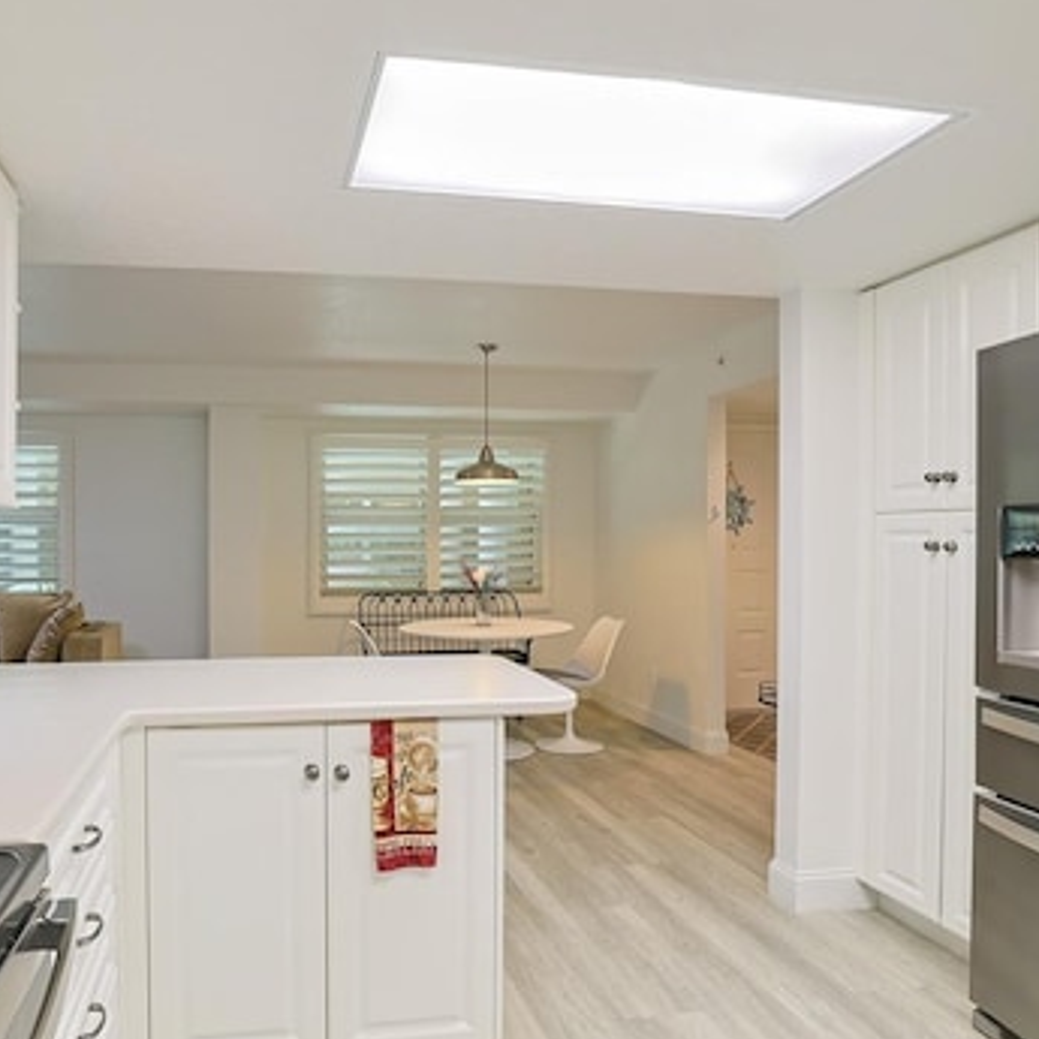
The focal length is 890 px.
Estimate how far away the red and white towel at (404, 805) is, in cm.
196.0
